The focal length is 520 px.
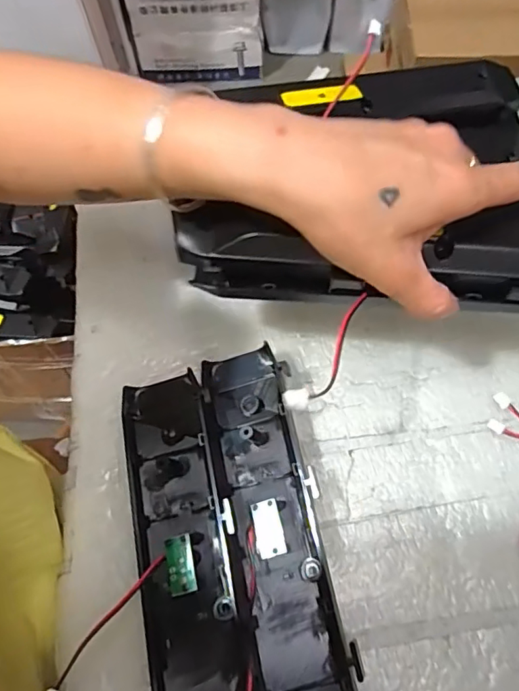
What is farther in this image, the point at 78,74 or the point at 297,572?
the point at 297,572

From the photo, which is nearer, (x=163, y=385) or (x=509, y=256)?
(x=509, y=256)

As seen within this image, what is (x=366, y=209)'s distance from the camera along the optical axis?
225 mm

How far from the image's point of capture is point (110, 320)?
37.6cm

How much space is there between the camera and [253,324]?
0.369 m

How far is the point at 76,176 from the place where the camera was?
0.258 m

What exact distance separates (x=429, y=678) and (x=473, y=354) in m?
0.200

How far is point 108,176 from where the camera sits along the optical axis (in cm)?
25.3

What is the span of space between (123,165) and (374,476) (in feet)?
0.749

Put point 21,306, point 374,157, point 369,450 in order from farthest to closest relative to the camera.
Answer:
point 21,306 → point 369,450 → point 374,157

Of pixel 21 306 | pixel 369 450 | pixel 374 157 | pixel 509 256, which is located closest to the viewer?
pixel 374 157

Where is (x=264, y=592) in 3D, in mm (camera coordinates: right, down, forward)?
(5, 141, 301)

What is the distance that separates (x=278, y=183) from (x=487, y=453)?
0.225 m

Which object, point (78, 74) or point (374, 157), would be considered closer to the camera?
point (374, 157)

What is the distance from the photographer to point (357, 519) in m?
0.318

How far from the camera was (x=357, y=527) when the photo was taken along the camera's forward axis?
316mm

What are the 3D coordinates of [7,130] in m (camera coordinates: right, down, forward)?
(-0.114, -0.099, 0.252)

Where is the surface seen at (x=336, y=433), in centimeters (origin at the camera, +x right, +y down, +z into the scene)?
(5.3, 5.8, 33.8)

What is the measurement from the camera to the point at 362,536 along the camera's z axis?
0.313 metres

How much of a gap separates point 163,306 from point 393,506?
20.7 cm

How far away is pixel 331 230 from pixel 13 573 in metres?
0.247

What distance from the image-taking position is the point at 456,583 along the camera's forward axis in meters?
0.300

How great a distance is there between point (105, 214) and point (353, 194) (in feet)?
0.823
